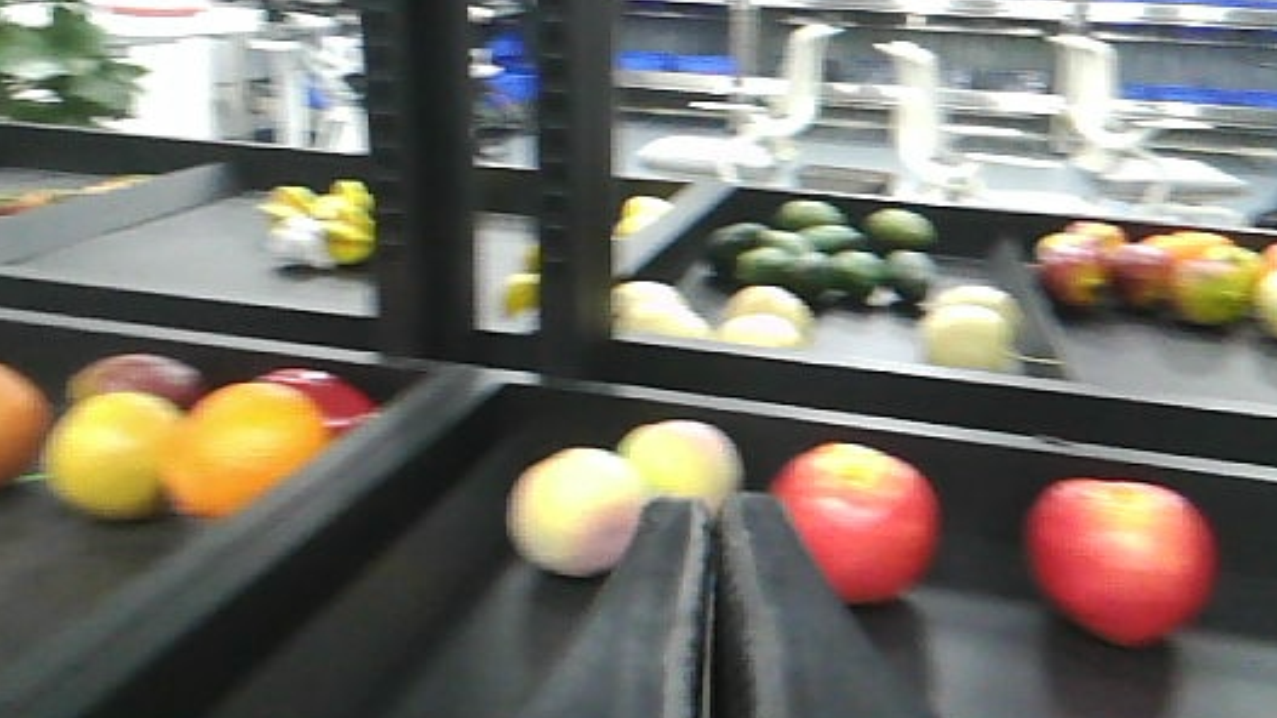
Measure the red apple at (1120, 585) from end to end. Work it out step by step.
Physical size: about 9.1 cm
Edges: (1120, 481), (1120, 644)
Size in pixels = 644 - 481 = 163 px
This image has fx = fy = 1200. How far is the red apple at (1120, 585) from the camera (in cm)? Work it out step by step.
Distance = focal length * physical size / size in pixels = 1200 * 9.1 / 163 = 67.0 cm
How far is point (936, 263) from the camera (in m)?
1.55
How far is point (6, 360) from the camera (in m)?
0.97
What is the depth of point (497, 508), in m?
0.81
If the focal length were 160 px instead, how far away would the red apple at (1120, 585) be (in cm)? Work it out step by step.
Distance = focal length * physical size / size in pixels = 160 * 9.1 / 163 = 8.9 cm
